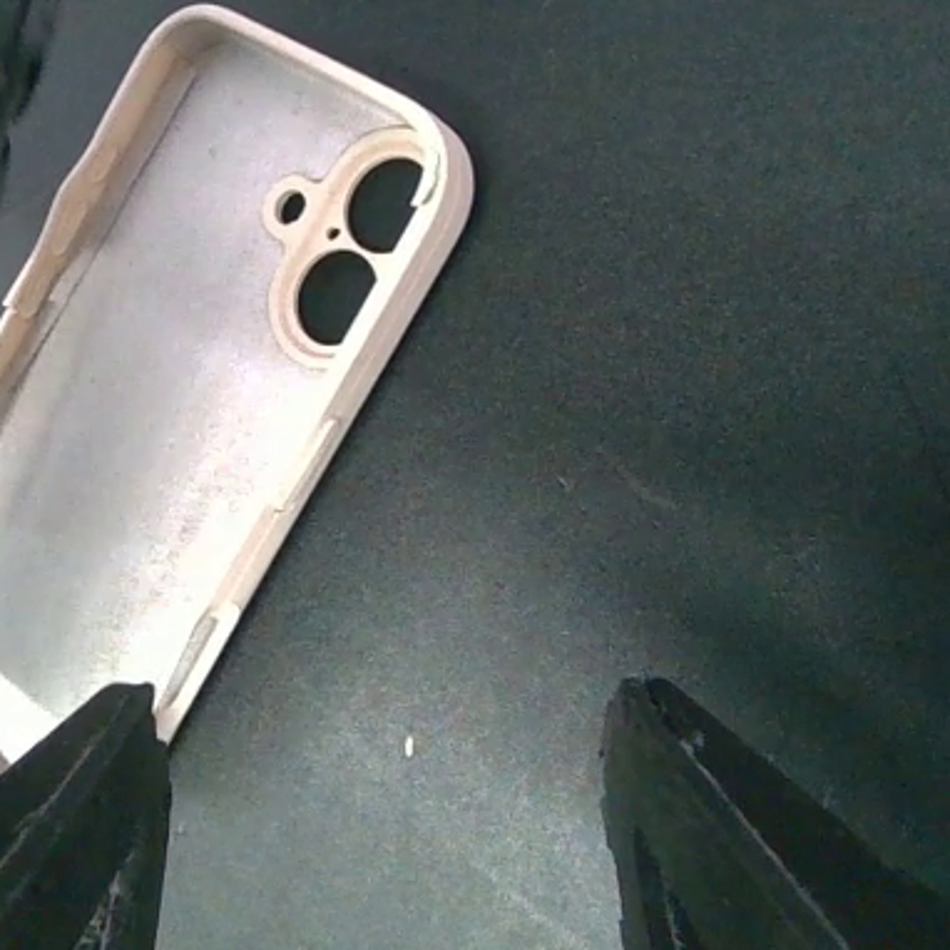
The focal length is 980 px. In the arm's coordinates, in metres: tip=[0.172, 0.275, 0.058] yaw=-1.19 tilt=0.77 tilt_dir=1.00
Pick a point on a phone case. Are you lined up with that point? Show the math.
Phone case: at (155, 416)
Spot straight below the gripper: (561, 674)
Gap right in the picture ≈ -0.078 m
Gap up in the picture ≈ 0.043 m
Picture right, in the arm's axes = (cos(yaw), sin(yaw)) = (cos(-1.19), sin(-1.19)) = (0.372, -0.928)
Picture up, in the arm's axes = (-sin(yaw), cos(yaw)) = (0.928, 0.372)
Move = gap right × picture right + gap up × picture up = -0.078 × (0.372, -0.928) + 0.043 × (0.928, 0.372) = (0.011, 0.088) m
New position = tip + move = (0.172, 0.275) + (0.011, 0.088) = (0.183, 0.363) m
Length of the move = √(0.011² + 0.088²) = 0.089 m
Lined up (within 0.02 m)? 0.089 ≥ 0.02, so no
